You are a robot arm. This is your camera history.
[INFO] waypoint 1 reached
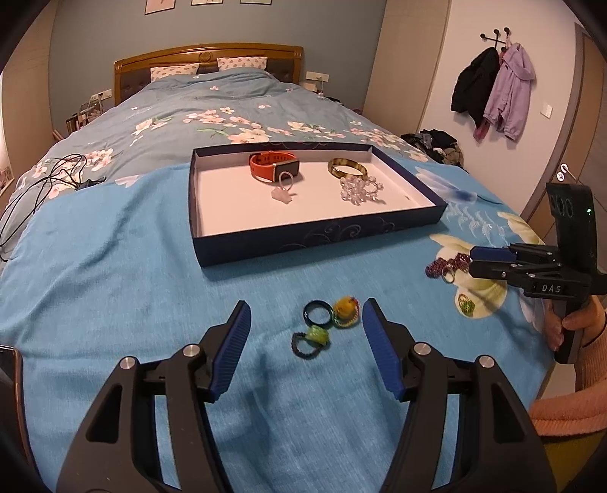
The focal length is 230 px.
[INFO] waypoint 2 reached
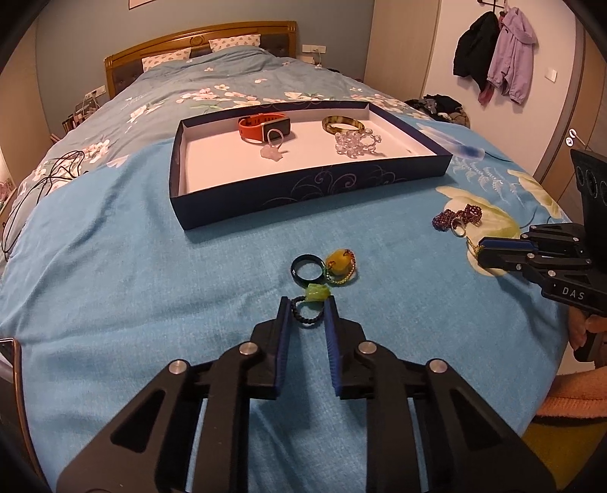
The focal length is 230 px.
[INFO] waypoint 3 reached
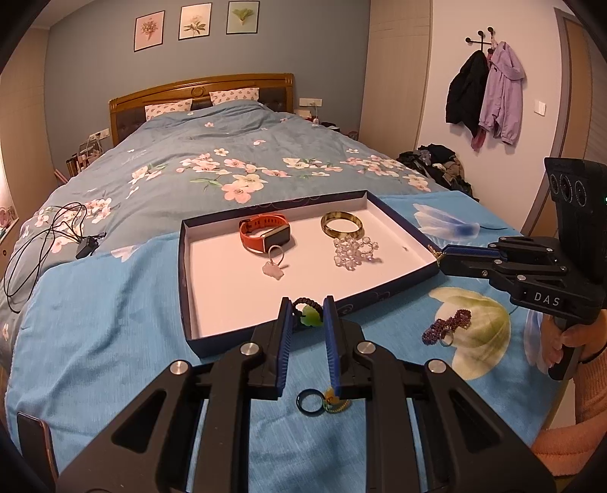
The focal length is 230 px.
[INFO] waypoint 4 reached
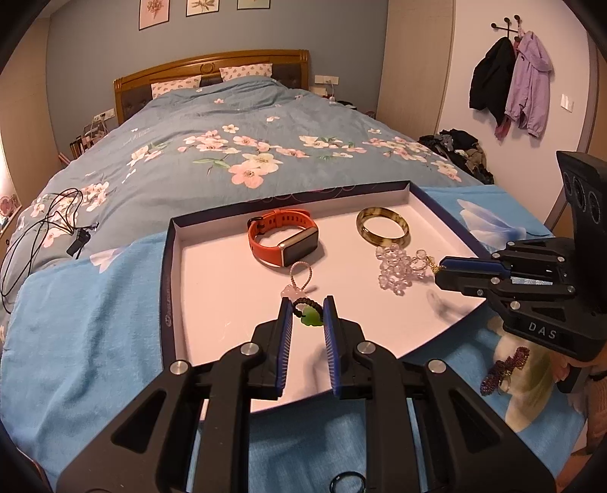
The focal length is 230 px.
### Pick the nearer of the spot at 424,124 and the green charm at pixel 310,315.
green charm at pixel 310,315

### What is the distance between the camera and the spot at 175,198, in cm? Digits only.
37.5

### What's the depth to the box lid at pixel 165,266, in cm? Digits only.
16.5

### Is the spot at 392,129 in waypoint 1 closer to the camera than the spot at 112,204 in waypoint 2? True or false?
false

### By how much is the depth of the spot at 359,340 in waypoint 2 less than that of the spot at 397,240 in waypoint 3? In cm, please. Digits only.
24.0

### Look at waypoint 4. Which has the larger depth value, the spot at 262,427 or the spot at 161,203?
spot at 161,203

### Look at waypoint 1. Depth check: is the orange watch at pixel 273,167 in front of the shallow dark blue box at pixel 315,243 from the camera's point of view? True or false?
false

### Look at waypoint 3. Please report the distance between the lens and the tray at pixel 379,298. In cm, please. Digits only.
23.0

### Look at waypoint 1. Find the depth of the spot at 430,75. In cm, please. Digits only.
142.0

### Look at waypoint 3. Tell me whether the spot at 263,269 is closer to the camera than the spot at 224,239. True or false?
true

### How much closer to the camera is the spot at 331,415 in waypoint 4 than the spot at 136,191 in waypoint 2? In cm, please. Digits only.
7.2

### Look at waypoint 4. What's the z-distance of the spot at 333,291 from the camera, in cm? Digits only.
19.2

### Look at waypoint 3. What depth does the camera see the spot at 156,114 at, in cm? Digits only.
144.4

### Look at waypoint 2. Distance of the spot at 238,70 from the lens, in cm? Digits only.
116.8

